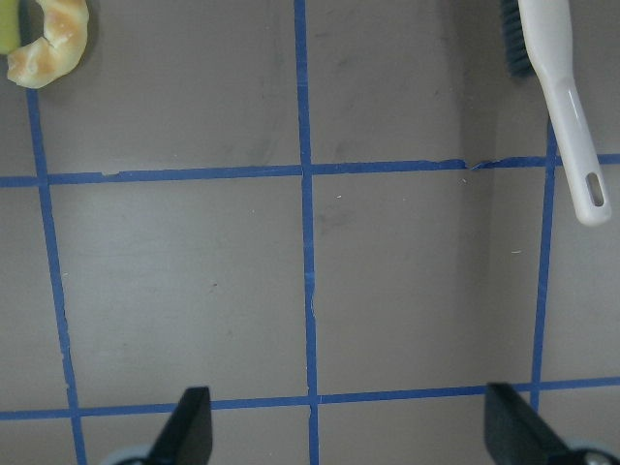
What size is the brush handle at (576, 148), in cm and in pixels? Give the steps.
Physical size ≈ 12.2 cm
Opposite edges: (559, 81), (597, 225)
Size in pixels = √((597 − 559)² + (225 − 81)²) = 149 px
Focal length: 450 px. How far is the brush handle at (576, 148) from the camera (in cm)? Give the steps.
Distance from the camera = focal length × physical size ÷ size in pixels = 450 × 12.2 ÷ 149 = 36.8 cm
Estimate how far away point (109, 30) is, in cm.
39.6
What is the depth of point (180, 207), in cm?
42.6
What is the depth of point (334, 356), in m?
0.462
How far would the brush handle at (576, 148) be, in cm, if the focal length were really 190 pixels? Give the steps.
Distance from the camera = focal length × physical size ÷ size in pixels = 190 × 12.2 ÷ 149 = 15.6 cm
